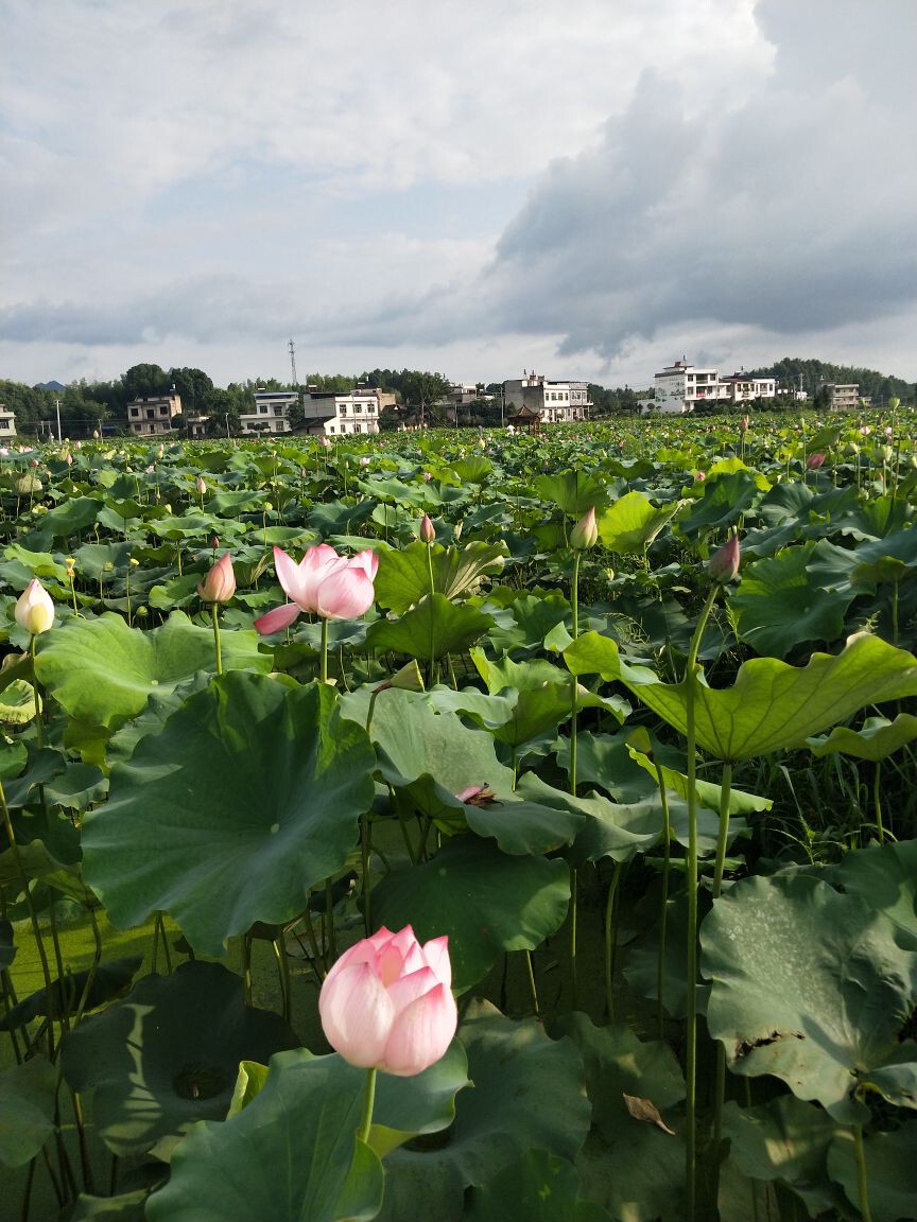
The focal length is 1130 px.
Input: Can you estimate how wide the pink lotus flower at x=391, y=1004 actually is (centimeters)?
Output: 13.0 centimeters.
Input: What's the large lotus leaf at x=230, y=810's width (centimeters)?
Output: 42.8 centimeters.
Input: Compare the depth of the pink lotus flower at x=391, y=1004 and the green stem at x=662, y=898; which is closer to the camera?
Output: The pink lotus flower.
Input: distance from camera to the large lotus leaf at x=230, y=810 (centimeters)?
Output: 163.8 centimeters.
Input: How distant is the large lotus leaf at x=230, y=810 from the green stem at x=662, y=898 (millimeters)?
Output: 718 millimeters.
